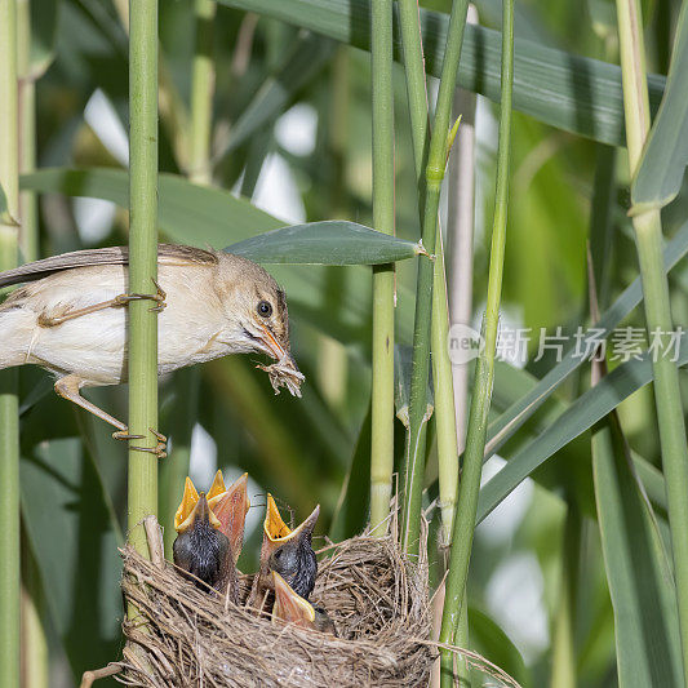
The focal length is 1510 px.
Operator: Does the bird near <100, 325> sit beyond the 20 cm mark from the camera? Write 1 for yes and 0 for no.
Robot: 1
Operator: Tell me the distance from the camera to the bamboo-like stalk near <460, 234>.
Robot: Its depth is about 41.7 cm.
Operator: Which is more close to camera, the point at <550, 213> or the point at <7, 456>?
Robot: Looks like the point at <7, 456>.
